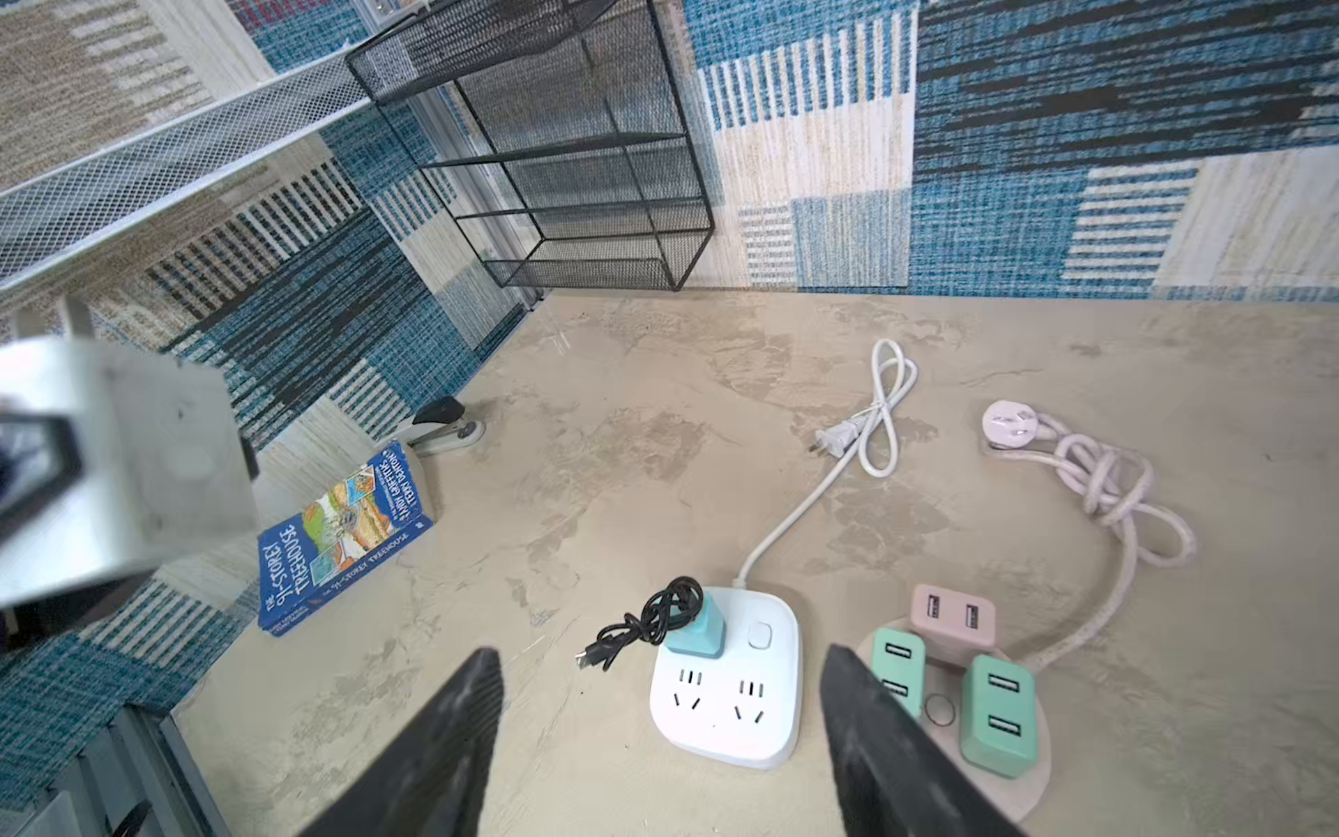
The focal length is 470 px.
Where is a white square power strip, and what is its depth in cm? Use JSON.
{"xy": [727, 702], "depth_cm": 30.6}
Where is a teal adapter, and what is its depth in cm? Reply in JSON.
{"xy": [997, 739], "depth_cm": 21.7}
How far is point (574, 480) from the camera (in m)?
0.521
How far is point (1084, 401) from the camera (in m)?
0.389
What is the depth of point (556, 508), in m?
0.503
